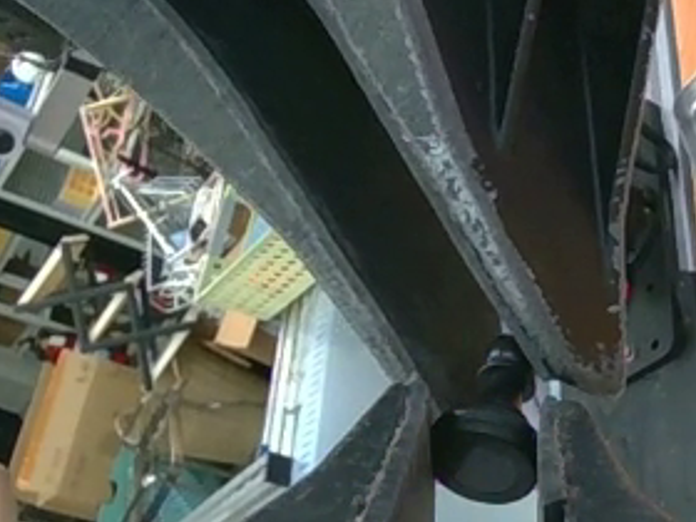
Estimate how far from the lens the black pawn at (488, 451) is. I need it in centimeters. Leave out the unit.
=> 13.8
How far does point (493, 190) lie from the point of view of this shot in centimeters? Leave out the unit.
=> 14.6
Point (679, 254) — depth in centimeters? Leave out the unit.
=> 61.1
Let me know the depth of point (341, 110). I need it in centimeters. Leave out the unit.
=> 16.8
